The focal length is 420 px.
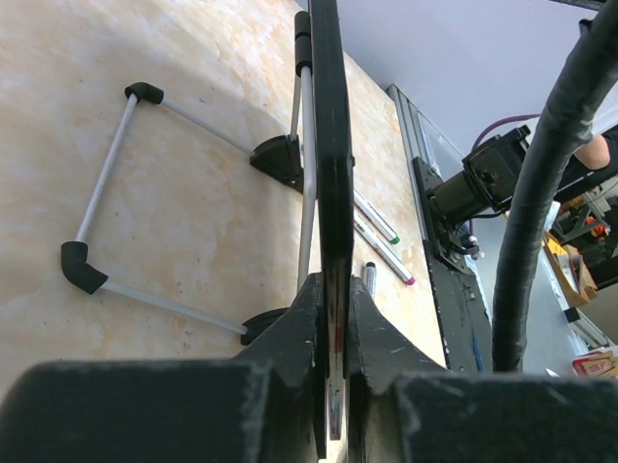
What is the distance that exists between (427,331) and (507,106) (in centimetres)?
60.6

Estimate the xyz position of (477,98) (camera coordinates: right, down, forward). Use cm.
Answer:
(33.1, -26.2, 80.6)

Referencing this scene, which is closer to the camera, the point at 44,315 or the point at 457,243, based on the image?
the point at 44,315

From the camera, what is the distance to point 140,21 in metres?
0.334

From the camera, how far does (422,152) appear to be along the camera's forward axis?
2.308 feet

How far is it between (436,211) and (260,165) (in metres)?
0.308

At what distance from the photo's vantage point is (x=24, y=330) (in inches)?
6.88

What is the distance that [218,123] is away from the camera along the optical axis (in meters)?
0.337

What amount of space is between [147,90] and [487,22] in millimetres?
640

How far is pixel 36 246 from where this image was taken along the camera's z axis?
19.5 centimetres

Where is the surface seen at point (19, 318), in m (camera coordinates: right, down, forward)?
(-0.116, 0.035, 0.175)

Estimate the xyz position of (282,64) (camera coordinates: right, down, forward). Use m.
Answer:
(-0.030, -0.189, 0.480)

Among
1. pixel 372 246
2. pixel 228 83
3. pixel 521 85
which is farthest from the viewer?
pixel 521 85

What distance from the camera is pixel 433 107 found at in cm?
82.4

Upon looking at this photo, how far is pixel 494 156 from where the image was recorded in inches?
19.33

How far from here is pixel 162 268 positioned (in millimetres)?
234

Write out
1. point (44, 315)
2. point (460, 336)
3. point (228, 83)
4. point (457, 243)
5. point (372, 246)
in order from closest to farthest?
point (44, 315) < point (228, 83) < point (372, 246) < point (460, 336) < point (457, 243)

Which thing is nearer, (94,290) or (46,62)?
(94,290)

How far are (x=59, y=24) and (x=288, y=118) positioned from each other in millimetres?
207

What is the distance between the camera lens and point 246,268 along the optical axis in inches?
11.00

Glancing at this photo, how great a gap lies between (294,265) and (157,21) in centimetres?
22.9

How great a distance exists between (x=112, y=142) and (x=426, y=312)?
322 millimetres

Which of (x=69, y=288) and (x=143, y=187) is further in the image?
(x=143, y=187)
